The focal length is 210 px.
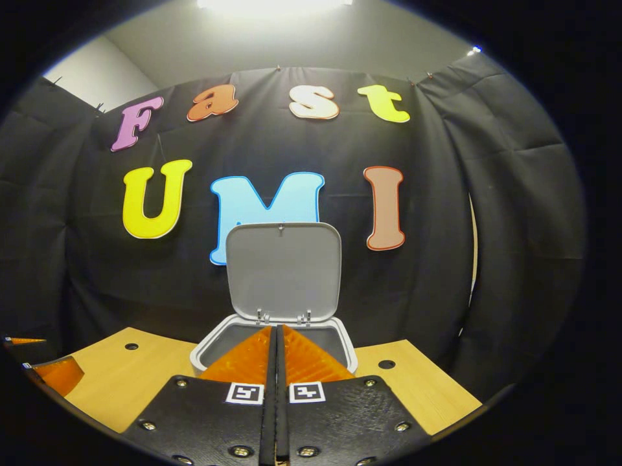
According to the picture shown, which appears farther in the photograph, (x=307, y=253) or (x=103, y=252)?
(x=103, y=252)

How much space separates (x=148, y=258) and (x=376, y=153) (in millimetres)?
865

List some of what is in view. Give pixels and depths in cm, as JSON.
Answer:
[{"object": "raised lid", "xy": [284, 272], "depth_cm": 32.8}]

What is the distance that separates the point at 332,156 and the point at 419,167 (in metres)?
0.336

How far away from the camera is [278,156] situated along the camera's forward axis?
58.7 cm

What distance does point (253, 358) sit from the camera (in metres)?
0.095

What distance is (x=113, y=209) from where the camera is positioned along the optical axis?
494 millimetres

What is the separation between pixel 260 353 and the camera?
102mm

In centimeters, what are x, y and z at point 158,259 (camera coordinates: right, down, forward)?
(-49.3, 9.6, 53.4)

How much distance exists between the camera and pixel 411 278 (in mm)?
665

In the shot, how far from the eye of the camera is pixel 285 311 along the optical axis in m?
0.339

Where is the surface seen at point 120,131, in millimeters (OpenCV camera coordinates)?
(-808, -545, 502)

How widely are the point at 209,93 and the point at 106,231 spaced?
76.5 cm

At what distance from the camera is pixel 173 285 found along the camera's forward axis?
54.2 centimetres

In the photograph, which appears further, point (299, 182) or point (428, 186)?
point (428, 186)

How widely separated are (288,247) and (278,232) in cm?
3.2

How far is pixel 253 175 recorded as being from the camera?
1.882 feet

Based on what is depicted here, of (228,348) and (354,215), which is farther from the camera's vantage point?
(354,215)
